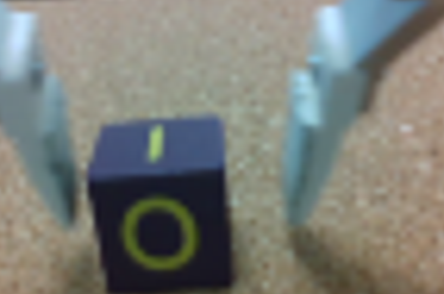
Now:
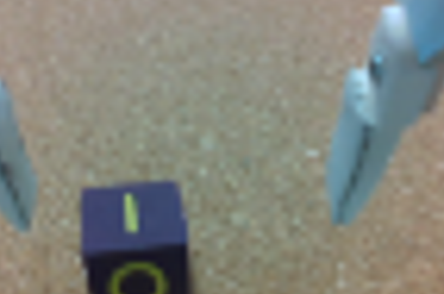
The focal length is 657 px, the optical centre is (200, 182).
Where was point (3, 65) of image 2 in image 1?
[66, 66]
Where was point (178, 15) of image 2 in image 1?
[259, 22]
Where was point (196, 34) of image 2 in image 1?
[277, 35]
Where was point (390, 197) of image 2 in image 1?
out of view
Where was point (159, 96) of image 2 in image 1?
[227, 84]
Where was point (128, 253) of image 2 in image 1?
[143, 182]
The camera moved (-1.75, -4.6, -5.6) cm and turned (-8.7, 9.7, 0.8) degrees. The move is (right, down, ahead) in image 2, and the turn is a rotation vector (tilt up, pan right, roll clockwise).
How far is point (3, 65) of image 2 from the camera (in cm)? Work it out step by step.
In image 1: (66, 66)
Lens distortion: small
Corrected for the turn = (66, 66) rotated by (8.7, -9.7, -0.8) degrees = (-66, -47)
Parallax in y = -47 - 65 = -112 px
Pixels from centre = -47 - 182 = -229 px
Depth = (focal length × move down - pixels from centre × move ahead) / parallax = (657 × (-4.6) - (-229) × (-5.6)) / (-112) = (-3022.2 - 1282.4) / (-112) = -4304.6 / (-112) = 38.4 cm
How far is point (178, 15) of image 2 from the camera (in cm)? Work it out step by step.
In image 1: (259, 22)
Lens distortion: small
Corrected for the turn = (259, 22) rotated by (8.7, -9.7, -0.8) degrees = (144, -89)
Parallax in y = -89 - 15 = -104 px
Pixels from centre = -89 - 182 = -271 px
Depth = (focal length × move down - pixels from centre × move ahead) / parallax = (657 × (-4.6) - (-271) × (-5.6)) / (-104) = (-3022.2 - 1517.6) / (-104) = -4539.8 / (-104) = 43.7 cm
